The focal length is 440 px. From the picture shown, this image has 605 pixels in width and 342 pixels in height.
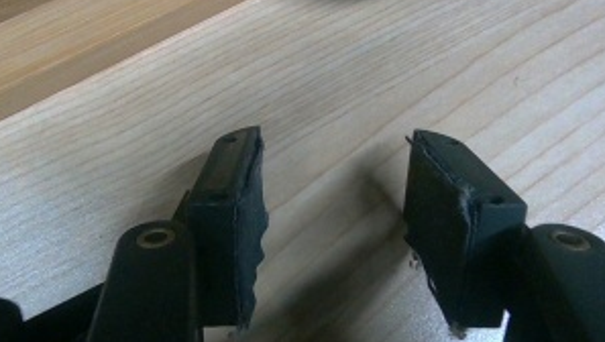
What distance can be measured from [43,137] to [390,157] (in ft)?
0.296

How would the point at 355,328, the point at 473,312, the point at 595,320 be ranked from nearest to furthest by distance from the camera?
the point at 595,320 → the point at 473,312 → the point at 355,328

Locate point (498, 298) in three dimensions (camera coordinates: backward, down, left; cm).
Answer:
(-7.5, 2.1, -3.3)

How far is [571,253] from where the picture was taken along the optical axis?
6.5 cm

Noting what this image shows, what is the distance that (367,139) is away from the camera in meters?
0.118

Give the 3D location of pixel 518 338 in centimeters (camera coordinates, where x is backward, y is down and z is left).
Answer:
(-7.0, 2.6, -3.4)

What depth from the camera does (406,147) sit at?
0.118m

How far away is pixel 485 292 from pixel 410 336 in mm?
33

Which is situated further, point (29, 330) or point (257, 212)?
point (257, 212)

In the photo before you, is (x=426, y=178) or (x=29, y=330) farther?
(x=426, y=178)

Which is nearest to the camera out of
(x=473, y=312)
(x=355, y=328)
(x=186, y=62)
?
(x=473, y=312)

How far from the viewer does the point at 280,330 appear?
0.101 m

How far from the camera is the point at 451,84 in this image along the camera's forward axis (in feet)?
0.412

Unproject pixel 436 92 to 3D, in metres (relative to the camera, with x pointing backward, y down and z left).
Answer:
(-0.124, -0.022, -0.038)

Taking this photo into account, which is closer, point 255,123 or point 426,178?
point 426,178

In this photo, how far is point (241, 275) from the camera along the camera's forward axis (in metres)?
0.075

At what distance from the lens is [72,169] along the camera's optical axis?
0.363ft

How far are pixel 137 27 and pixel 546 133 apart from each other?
115mm

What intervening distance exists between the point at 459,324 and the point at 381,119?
0.060 m

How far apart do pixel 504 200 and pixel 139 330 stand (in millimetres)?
56

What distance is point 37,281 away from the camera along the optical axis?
0.331 ft

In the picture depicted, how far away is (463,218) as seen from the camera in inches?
2.82
